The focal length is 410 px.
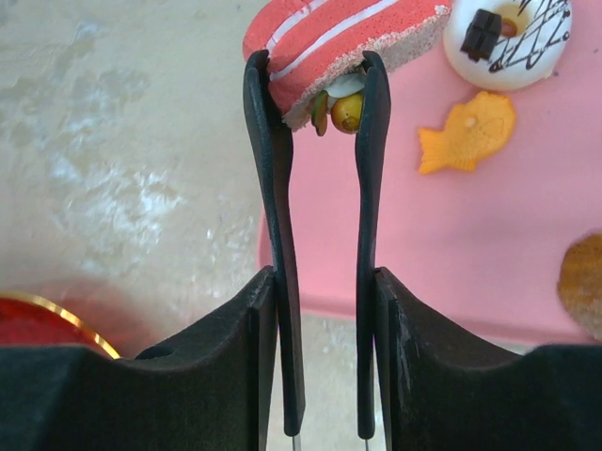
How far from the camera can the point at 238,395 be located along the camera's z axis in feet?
0.257

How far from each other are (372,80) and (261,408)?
94 mm

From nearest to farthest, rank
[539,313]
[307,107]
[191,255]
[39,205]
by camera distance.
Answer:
[307,107] < [539,313] < [191,255] < [39,205]

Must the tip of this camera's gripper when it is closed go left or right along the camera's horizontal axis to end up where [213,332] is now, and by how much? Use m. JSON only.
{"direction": "left", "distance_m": 0.028}

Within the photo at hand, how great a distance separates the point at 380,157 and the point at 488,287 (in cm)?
15.7

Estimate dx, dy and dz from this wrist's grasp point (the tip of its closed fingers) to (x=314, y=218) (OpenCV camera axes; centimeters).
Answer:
(0.0, -2.2, 11.1)

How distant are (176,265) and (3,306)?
4.11 inches

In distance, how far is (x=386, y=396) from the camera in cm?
10.5

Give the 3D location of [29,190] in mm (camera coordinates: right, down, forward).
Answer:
(-195, -25, 307)

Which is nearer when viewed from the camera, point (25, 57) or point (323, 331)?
point (323, 331)

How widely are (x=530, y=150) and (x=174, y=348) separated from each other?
0.234 meters

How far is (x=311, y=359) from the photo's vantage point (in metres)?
0.260

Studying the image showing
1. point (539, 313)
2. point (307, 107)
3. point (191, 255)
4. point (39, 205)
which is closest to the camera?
point (307, 107)

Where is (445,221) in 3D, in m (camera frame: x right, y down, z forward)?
(0.088, -0.003, 0.243)

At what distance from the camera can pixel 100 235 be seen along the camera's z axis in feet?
0.964

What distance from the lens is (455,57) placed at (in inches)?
8.85

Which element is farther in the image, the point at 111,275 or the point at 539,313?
the point at 111,275

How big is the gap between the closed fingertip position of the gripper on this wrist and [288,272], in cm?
2.7

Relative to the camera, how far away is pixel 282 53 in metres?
0.127

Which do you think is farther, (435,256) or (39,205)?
(39,205)

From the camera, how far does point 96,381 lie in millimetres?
39

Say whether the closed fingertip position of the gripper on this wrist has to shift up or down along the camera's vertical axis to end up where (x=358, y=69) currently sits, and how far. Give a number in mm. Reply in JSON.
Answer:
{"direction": "up", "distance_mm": 66}

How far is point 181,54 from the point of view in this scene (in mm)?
286

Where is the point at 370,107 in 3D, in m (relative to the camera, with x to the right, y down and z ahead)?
(0.020, -0.034, 0.116)

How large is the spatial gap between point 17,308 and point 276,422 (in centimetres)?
17.5

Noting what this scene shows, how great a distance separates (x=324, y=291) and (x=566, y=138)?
172 mm

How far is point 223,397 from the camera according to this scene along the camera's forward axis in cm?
6.7
